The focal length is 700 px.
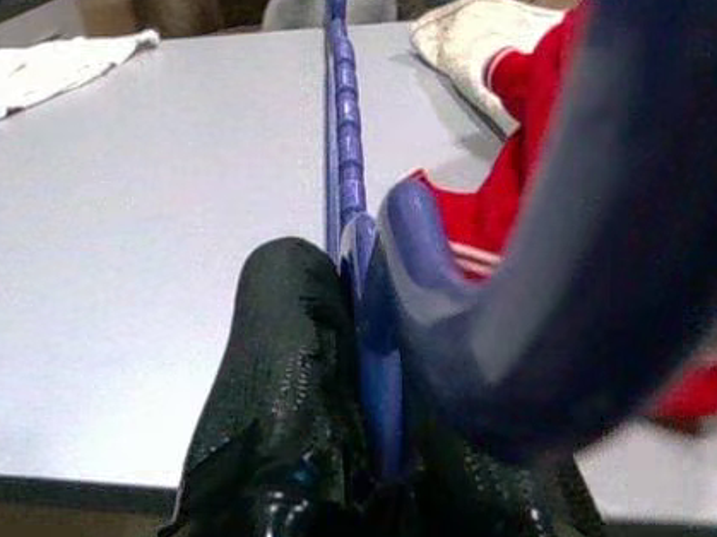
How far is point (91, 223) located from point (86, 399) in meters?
0.175

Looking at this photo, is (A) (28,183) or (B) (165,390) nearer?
(B) (165,390)

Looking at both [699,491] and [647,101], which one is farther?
[699,491]

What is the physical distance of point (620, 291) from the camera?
0.070m

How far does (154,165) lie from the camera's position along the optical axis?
51.6 cm

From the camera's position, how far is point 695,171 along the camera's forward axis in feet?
0.220

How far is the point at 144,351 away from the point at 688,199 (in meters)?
0.292

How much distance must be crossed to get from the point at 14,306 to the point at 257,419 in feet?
1.140

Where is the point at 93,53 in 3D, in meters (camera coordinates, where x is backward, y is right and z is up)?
(-0.796, -0.320, 0.259)

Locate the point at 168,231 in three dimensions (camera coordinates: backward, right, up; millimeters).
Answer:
(-422, -118, 23)

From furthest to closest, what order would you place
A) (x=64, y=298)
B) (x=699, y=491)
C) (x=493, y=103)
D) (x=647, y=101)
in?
1. (x=493, y=103)
2. (x=64, y=298)
3. (x=699, y=491)
4. (x=647, y=101)

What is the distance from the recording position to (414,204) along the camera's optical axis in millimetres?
79

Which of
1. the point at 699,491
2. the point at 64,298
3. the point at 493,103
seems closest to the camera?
the point at 699,491

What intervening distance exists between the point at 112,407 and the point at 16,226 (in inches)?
8.40

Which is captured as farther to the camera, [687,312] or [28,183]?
[28,183]

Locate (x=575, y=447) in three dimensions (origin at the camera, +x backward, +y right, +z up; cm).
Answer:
(-7.4, 2.2, -1.8)

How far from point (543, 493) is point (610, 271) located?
2.2 cm

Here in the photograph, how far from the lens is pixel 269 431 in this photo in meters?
0.063

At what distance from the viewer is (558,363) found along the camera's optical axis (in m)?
0.072

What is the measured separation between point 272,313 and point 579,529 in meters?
0.036

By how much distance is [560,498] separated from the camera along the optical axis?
70mm

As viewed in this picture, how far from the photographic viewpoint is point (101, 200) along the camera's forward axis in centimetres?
46.9

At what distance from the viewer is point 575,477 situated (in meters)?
0.073
